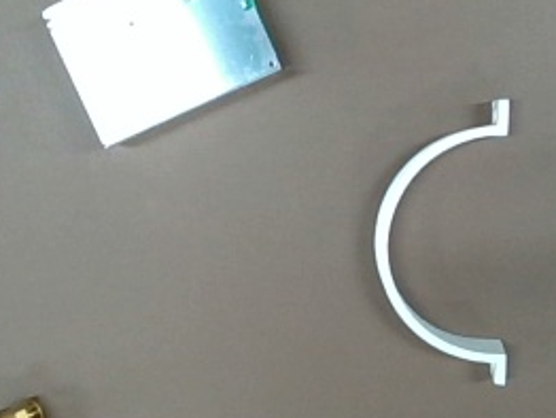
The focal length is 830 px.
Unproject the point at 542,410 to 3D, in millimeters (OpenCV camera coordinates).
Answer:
(194, 148, 599)

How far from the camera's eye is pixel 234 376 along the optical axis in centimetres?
60.7

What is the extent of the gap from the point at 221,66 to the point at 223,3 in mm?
41

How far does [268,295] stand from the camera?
1.963ft

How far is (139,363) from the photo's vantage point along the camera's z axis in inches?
24.01

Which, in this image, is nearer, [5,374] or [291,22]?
[291,22]

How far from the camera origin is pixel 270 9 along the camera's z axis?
1.879 ft

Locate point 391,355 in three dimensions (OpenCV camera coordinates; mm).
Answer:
(83, 106, 599)

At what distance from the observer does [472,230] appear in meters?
0.585

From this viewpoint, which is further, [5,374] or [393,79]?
[5,374]

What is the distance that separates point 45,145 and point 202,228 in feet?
0.414

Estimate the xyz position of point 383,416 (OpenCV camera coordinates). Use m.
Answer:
(0.078, 0.153, 0.606)

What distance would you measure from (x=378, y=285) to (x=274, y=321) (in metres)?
0.080

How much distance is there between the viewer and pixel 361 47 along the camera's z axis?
0.573m

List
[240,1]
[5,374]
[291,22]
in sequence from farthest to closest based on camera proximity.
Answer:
[5,374], [291,22], [240,1]

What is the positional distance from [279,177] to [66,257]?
6.47 inches

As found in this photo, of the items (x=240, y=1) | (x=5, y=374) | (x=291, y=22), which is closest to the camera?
(x=240, y=1)

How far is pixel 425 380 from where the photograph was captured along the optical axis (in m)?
0.601

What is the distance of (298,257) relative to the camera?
0.594 meters

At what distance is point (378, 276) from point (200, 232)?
0.433 ft

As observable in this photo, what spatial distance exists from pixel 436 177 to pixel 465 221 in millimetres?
39

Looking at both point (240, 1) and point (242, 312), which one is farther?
point (242, 312)

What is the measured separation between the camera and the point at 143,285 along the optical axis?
0.602 m
